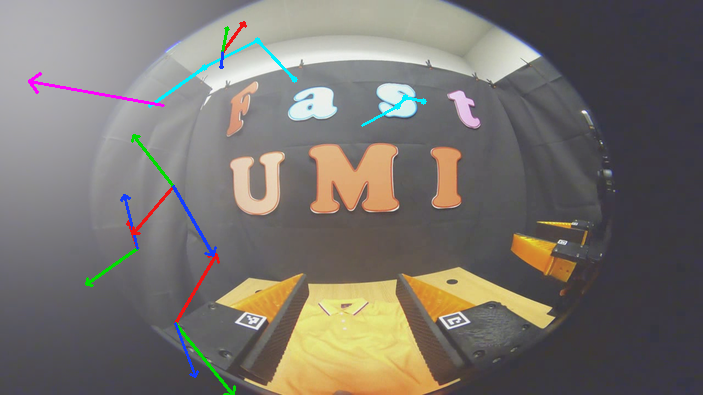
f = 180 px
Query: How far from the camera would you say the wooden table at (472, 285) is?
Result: 53.2 cm.
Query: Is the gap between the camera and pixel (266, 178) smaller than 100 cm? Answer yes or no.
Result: Yes.
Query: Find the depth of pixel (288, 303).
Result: 9.6 cm.
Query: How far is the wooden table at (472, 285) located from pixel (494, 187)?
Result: 58.9 cm.
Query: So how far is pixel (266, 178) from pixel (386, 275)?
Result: 80.0 cm.
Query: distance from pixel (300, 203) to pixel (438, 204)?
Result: 65.1 cm.
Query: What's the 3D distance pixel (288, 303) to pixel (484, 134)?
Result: 114.5 cm.
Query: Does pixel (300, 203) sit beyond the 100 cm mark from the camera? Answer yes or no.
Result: No.
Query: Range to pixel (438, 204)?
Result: 77.3 cm.
